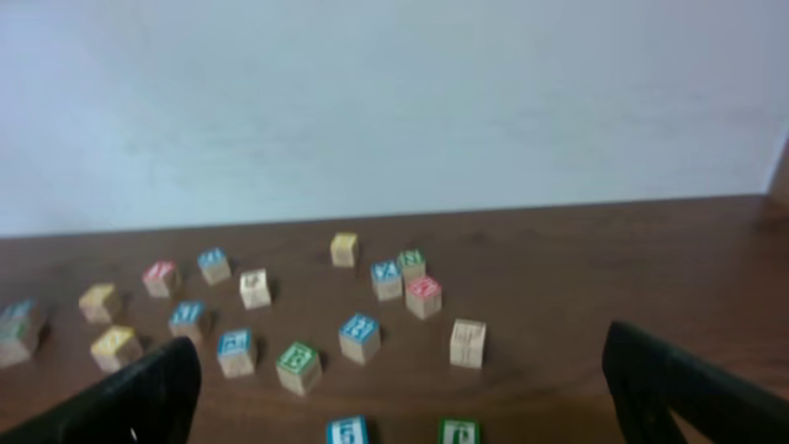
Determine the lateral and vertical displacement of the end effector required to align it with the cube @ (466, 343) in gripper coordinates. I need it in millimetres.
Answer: 70 millimetres to the right, 191 millimetres down
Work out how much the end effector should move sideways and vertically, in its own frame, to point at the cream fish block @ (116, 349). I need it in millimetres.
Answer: 280 millimetres to the left, 216 millimetres down
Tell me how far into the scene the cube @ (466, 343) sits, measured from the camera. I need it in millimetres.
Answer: 377 millimetres
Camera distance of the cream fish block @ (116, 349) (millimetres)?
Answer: 402 millimetres
